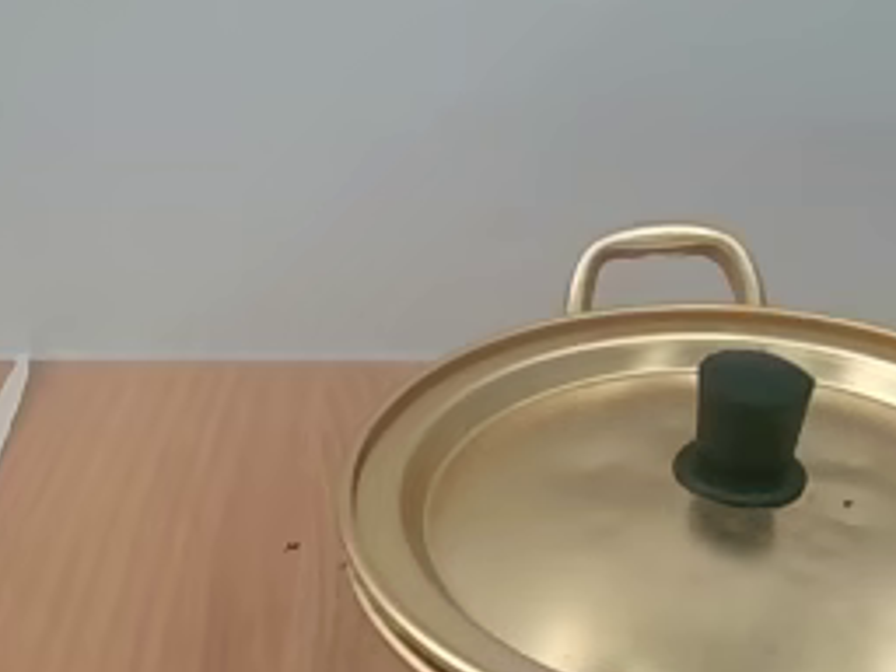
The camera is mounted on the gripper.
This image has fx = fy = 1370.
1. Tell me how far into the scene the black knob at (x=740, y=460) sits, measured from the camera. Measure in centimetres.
28.0
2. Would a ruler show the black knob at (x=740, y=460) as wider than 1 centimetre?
yes
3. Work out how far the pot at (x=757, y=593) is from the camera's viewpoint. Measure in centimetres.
26.1
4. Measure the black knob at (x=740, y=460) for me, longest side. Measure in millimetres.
32
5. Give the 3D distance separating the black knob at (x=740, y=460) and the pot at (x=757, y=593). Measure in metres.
0.032
